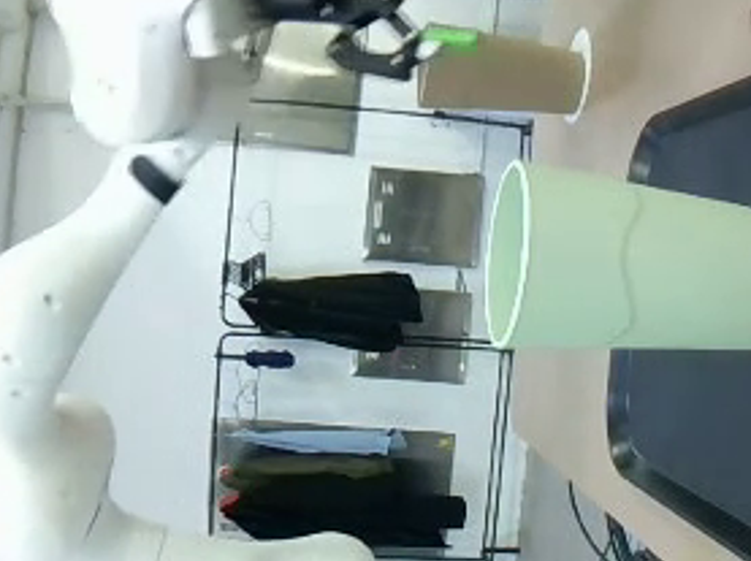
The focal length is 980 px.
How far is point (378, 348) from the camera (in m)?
4.083
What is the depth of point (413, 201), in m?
4.294
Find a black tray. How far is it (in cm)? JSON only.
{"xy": [733, 437], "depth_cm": 55.9}
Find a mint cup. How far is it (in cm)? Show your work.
Position in the image: (595, 261)
Endpoints: (662, 347), (663, 189)
Size in the image = √((663 - 662)² + (347 - 189)²) = 158 px
True size ≈ 7.2 cm
Distance from the camera = focal length × true size / size in the image = 980 × 7.2 / 158 = 44.7 cm
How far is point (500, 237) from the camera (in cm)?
48.6
